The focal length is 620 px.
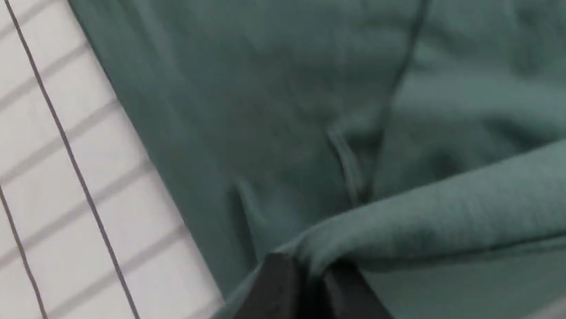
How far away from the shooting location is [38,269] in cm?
35.0

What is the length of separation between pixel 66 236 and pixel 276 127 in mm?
131

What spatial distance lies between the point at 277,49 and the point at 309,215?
0.091 meters

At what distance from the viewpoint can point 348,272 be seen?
107mm

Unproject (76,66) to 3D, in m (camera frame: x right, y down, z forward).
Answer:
(-0.121, -0.054, 0.367)

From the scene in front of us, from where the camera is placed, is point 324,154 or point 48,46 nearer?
point 324,154

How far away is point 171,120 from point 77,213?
74 millimetres

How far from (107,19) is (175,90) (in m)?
0.064

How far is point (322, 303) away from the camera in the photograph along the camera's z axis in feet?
0.324

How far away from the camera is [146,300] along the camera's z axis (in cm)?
33.0

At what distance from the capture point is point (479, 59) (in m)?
0.306

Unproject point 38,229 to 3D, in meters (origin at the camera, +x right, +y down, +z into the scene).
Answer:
(-0.136, 0.039, 0.354)

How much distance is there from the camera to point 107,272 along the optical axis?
339 millimetres

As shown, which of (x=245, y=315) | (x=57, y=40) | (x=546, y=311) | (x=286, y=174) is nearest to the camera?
(x=245, y=315)

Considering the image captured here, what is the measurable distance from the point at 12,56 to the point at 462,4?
0.263m

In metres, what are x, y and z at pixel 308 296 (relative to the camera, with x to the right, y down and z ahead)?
(0.004, 0.022, 0.101)

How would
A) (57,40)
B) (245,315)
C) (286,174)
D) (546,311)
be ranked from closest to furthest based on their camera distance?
(245,315)
(546,311)
(286,174)
(57,40)

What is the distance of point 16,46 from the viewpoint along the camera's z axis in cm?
38.1

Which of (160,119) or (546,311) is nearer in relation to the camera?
(546,311)

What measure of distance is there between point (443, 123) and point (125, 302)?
18.8 centimetres

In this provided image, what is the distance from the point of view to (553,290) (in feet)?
0.898

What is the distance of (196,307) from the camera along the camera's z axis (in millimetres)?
322
